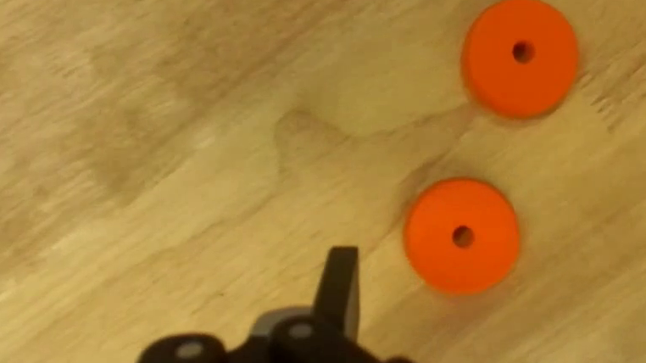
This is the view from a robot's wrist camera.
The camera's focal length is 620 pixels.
Need depth of pixel (228, 93) from the camera.
The camera is separated from pixel (228, 93) by 0.202 metres.
Work out how far pixel (465, 271) is from the camera's viewpoint.
Seen from the camera, pixel (465, 271) lies at a depth of 0.190 metres.
How far does the camera sit from pixel (185, 330)?
The depth at pixel (185, 330) is 0.202 metres.
What's the camera's distance to pixel (24, 147)?
The depth of pixel (24, 147) is 0.204 metres.
